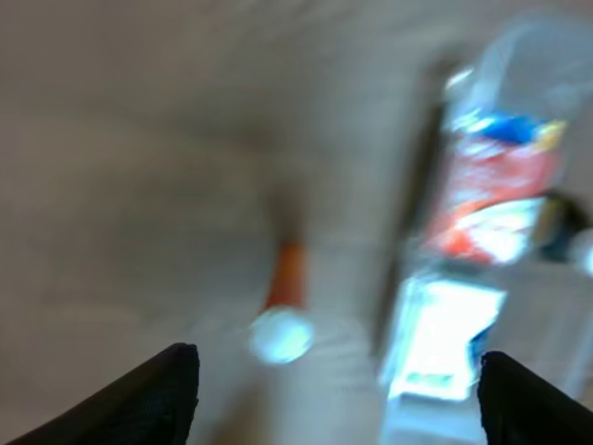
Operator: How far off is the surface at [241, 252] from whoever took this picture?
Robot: Its depth is about 360 mm.
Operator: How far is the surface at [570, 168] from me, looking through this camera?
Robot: It's about 324 mm away.
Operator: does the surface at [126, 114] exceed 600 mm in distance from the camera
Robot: No.
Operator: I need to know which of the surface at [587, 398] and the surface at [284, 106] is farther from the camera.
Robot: The surface at [587, 398] is further away.
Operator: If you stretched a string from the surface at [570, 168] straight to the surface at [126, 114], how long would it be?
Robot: My estimate is 374 mm.
